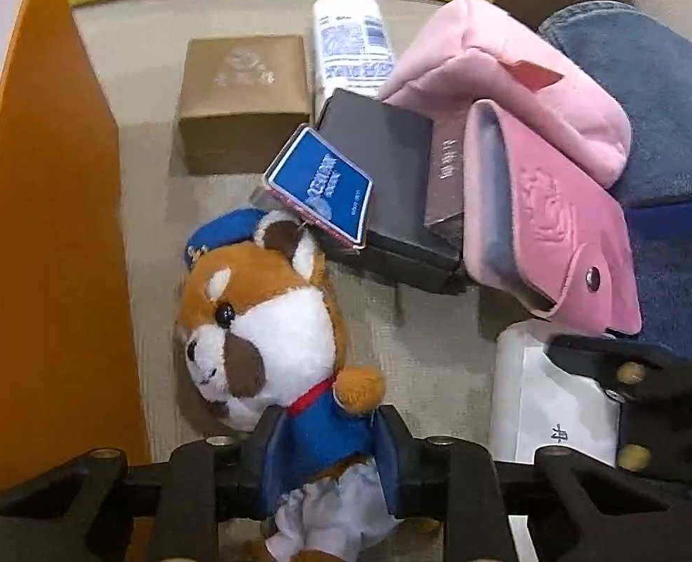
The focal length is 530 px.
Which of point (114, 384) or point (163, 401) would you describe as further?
point (163, 401)

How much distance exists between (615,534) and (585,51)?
0.989ft

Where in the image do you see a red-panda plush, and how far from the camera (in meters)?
[260,332], 0.147 meters

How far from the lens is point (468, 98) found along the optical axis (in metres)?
0.197

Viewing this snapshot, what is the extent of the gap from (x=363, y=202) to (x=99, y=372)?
0.341 ft

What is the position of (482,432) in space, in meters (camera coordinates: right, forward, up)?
(0.057, 0.206, -0.062)

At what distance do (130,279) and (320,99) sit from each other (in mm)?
133

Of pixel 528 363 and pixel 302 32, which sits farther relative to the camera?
pixel 302 32

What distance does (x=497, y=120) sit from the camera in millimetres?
179

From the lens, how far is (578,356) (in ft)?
0.509

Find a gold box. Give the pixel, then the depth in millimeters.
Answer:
(243,99), 211 millimeters

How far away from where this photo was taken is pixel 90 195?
179 millimetres

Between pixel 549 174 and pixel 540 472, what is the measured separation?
0.125 m

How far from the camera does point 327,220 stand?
16.0cm

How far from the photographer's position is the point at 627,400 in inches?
5.11

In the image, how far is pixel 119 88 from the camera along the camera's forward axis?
269mm

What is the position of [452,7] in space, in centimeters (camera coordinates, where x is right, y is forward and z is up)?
(4.3, 18.6, 10.9)

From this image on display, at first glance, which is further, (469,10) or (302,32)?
(302,32)

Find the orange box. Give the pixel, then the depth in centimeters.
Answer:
(48, 246), 13.0 centimeters

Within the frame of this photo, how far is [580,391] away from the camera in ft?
0.628
